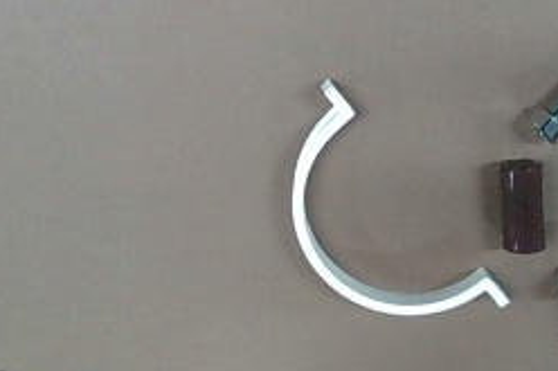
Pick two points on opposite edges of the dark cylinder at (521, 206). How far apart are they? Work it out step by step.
Actual size ≈ 6.3 cm
Endpoints: (519, 159), (524, 251)
Apparent size = sqrt((524 - 519)^2 + (251 - 159)^2) = 92 px
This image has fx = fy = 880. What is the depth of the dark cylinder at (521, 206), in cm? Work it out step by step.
Distance = focal length * actual size / apparent size = 880 * 6.3 / 92 = 60.3 cm
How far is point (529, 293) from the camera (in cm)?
63.0
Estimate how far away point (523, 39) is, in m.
0.601
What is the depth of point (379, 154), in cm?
61.3
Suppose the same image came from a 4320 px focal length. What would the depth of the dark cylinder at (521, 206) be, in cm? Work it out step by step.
Distance = focal length * actual size / apparent size = 4320 * 6.3 / 92 = 295.8 cm
